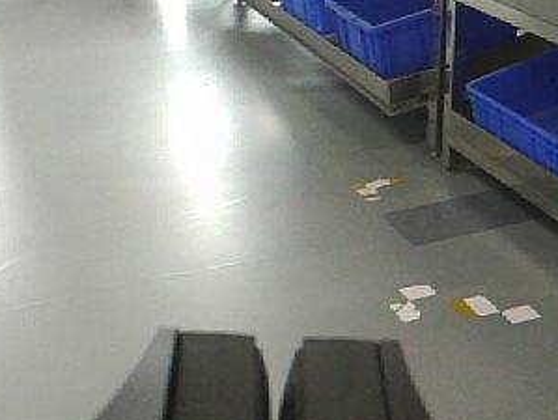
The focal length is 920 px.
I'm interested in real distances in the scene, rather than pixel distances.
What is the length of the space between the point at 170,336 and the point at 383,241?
2.033 meters

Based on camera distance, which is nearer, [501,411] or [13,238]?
[501,411]

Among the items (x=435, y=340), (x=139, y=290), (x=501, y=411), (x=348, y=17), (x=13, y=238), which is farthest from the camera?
(x=348, y=17)

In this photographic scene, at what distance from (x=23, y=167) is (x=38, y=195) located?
192 mm

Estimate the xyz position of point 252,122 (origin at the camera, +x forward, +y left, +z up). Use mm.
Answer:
(2803, 83, 267)

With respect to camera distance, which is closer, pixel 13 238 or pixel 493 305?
pixel 493 305

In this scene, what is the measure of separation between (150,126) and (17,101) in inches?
21.27

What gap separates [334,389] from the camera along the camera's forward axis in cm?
10.0

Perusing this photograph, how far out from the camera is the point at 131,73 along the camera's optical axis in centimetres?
325.1

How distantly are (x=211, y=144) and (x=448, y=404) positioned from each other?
1.264m

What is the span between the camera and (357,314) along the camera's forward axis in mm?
1876

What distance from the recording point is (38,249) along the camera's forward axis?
2158 millimetres

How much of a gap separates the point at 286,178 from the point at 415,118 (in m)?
0.541

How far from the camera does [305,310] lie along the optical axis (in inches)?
74.65

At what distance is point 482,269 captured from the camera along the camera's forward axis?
2.013 m

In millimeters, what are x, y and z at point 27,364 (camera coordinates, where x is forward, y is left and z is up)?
(1768, 486, -298)

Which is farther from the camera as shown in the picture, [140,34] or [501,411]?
[140,34]

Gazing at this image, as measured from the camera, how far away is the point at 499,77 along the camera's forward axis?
2.247 m

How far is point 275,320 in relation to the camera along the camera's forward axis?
1872 mm

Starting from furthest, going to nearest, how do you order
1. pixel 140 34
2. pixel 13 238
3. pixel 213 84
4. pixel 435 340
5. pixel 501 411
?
pixel 140 34 → pixel 213 84 → pixel 13 238 → pixel 435 340 → pixel 501 411

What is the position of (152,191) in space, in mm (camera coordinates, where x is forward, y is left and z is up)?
(2406, 335, 48)

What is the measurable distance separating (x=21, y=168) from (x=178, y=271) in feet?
2.511

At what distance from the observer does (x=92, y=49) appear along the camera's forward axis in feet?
11.556
